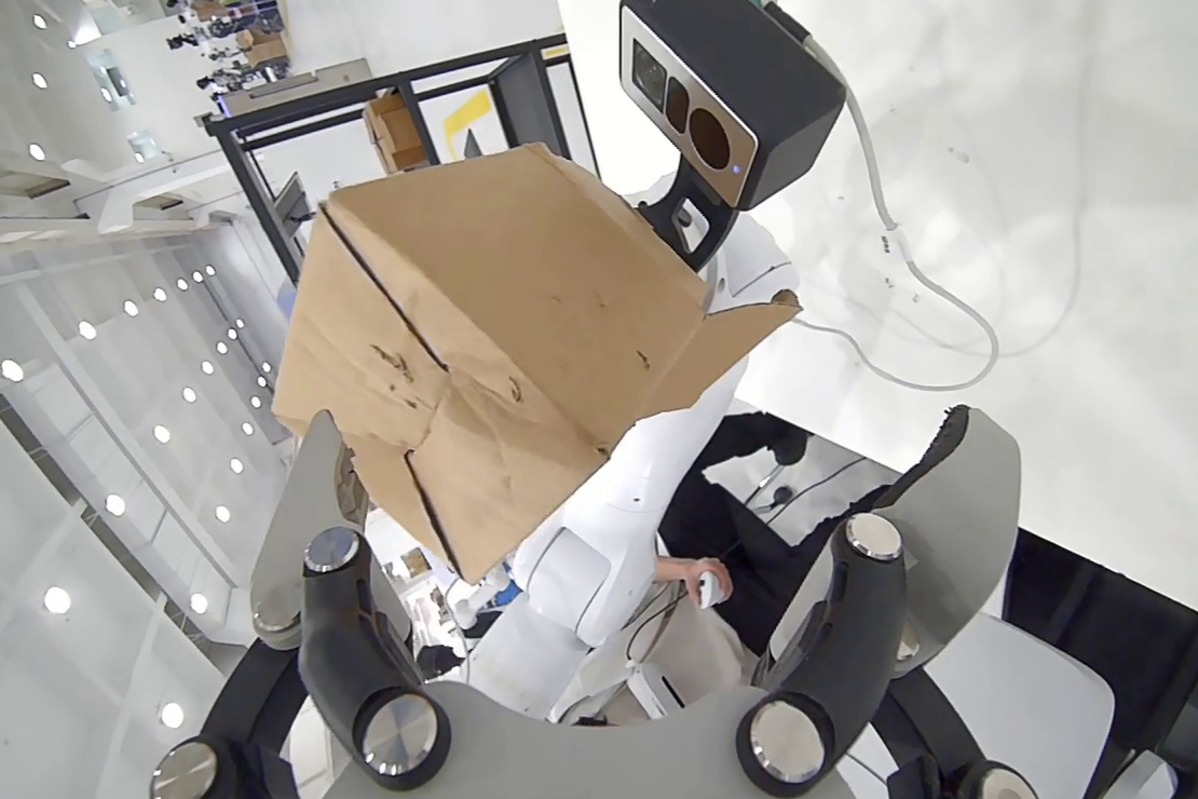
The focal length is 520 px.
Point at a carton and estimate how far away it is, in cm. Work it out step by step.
Position in the image: (493, 338)
Edge pixels: (336, 190), (622, 438)
Apparent size = √((622 - 336)² + (438 - 190)²) = 379 px
Physical size ≈ 8.3 cm
Distance = focal length · physical size / apparent size = 520 · 8.3 / 379 = 11.4 cm
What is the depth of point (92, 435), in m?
3.452
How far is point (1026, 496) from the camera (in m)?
0.329
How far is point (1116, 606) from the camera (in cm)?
61.7
